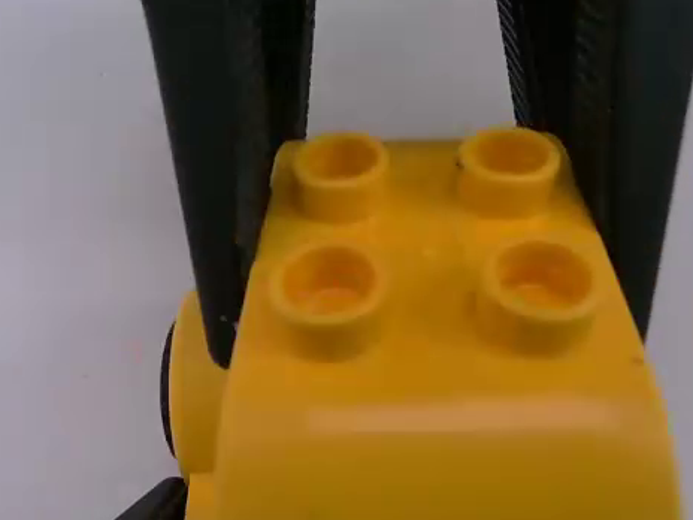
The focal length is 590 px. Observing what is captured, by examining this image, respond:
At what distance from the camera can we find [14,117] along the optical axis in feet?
0.58

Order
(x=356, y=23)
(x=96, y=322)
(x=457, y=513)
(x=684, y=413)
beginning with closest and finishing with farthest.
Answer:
(x=457, y=513) < (x=684, y=413) < (x=96, y=322) < (x=356, y=23)

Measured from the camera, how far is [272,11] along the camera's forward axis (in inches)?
3.50

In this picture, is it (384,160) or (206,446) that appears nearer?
(384,160)

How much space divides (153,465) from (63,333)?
3.9 centimetres

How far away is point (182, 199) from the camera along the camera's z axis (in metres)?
0.06

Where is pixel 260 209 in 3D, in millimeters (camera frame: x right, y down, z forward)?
(-9, -5, 63)

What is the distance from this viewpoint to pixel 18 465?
108mm

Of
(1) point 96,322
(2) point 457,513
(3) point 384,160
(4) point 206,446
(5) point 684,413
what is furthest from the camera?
(1) point 96,322

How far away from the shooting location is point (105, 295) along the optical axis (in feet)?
0.43

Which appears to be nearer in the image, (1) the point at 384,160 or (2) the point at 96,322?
(1) the point at 384,160

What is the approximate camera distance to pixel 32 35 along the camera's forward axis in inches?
8.14

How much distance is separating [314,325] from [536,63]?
0.06m

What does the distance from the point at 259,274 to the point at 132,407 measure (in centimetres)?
7.3

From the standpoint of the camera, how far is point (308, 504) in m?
0.04

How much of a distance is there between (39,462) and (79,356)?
2.3cm

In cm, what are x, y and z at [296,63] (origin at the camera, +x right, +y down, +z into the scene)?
(-0.7, -2.9, 8.9)

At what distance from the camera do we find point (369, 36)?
19.7 centimetres

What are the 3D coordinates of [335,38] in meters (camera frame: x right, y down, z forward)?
(-0.004, -0.073, 0.197)

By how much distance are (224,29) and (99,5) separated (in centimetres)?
19.5

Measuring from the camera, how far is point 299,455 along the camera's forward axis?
42 millimetres

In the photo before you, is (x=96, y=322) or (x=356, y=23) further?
(x=356, y=23)

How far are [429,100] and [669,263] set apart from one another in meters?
0.08
